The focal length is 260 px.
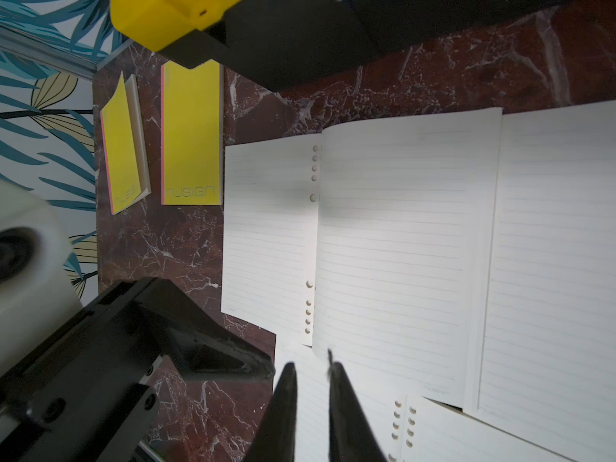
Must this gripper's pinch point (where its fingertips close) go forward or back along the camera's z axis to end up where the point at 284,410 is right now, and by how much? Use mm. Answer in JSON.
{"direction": "back", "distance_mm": 24}

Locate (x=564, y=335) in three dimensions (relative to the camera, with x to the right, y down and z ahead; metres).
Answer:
(0.171, 0.065, 0.170)

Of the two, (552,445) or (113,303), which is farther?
(552,445)

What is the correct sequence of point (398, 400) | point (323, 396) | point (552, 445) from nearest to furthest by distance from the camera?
point (552, 445)
point (398, 400)
point (323, 396)

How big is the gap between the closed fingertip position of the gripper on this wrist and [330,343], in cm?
18.6

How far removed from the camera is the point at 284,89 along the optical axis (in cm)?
29.0

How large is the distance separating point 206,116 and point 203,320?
0.309 meters

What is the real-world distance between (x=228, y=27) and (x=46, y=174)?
651 mm

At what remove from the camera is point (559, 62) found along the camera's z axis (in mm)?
169

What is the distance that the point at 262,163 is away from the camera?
31.5 centimetres

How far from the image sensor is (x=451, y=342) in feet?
0.682

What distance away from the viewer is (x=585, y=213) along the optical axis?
0.533 ft

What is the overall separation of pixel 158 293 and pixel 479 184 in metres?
0.232

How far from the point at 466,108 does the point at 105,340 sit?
0.275m

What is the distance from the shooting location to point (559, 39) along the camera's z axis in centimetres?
16.8

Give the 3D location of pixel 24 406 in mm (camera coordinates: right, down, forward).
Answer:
(-115, 66, 107)

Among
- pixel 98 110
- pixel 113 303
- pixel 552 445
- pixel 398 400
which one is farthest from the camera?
pixel 98 110

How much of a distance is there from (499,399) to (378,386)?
0.094 metres

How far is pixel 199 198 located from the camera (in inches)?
14.99

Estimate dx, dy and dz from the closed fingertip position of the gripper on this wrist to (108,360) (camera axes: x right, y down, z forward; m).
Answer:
(-0.108, 0.015, 0.044)

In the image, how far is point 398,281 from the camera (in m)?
0.230

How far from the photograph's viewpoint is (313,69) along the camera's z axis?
24.8 cm

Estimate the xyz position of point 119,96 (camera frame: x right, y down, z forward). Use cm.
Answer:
(-36.5, -24.4, 50.3)

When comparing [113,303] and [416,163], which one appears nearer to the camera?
[113,303]

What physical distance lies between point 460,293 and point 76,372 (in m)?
0.243

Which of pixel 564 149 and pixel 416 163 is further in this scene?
pixel 416 163

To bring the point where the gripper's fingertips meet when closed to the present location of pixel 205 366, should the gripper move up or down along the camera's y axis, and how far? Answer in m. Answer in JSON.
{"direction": "down", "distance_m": 0.029}
